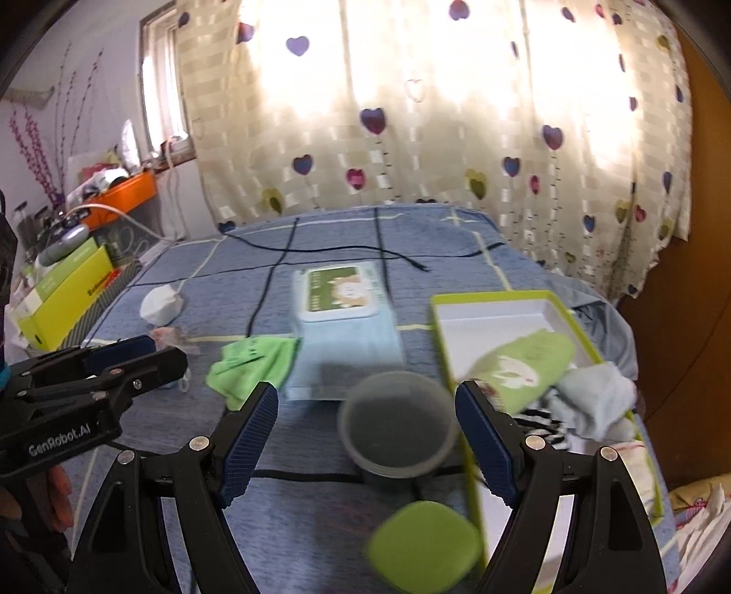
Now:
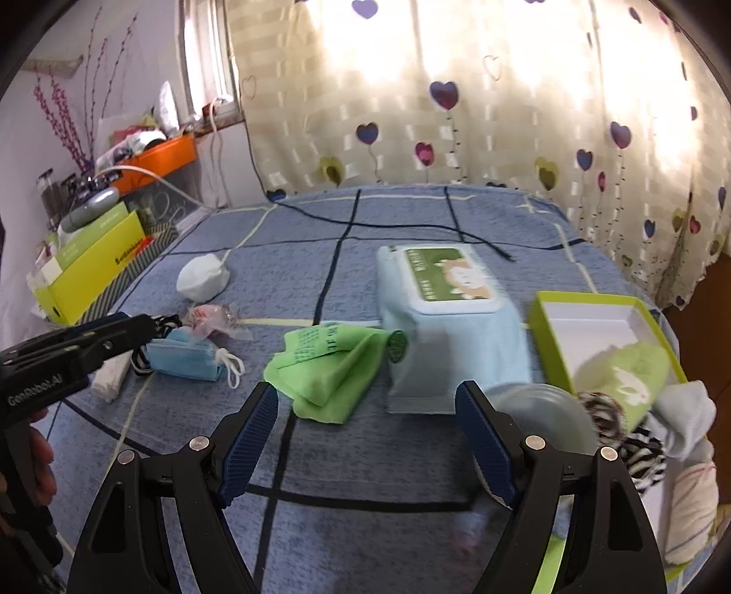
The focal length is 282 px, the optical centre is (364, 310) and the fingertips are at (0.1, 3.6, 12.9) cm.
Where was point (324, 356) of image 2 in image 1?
[249, 362]
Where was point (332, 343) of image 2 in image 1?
[253, 351]
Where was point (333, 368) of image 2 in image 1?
[254, 370]
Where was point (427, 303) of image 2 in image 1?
[311, 313]
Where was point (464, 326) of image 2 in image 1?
[341, 329]
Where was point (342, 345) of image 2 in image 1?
[261, 352]
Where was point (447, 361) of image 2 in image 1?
[328, 358]
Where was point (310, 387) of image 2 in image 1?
[238, 386]
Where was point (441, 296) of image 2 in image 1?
[324, 307]
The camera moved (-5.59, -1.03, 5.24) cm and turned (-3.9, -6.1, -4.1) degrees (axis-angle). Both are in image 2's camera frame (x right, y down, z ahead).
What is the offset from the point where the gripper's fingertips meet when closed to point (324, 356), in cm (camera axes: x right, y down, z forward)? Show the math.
Same point in image 1: (249, 362)
Lens distortion: too large to triangulate
Depth ~ 21.1 cm
Right of the camera = (x - centre x) * depth / focal length = (324 - 364) * 21.1 / 282 = -3.0 cm
Down from the camera = (y - centre y) * depth / focal length = (356 - 310) * 21.1 / 282 = 3.4 cm
From the fingertips = (right, down, depth) - fingertips = (-3.0, 3.4, 21.1) - (0.1, 3.6, 12.9) = (-3.1, -0.2, 8.2) cm
Between the fingers? no
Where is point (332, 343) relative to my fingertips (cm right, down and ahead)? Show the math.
Same point in image 1: (253, 351)
Lens distortion: too large to triangulate
Depth ~ 20.9 cm
Right of the camera = (x - centre x) * depth / focal length = (332 - 364) * 20.9 / 282 = -2.4 cm
Down from the camera = (y - centre y) * depth / focal length = (343 - 310) * 20.9 / 282 = 2.4 cm
From the fingertips = (right, down, depth) - fingertips = (-2.4, 2.4, 20.9) - (0.1, 3.6, 12.9) = (-2.5, -1.2, 8.0) cm
Between the fingers? no
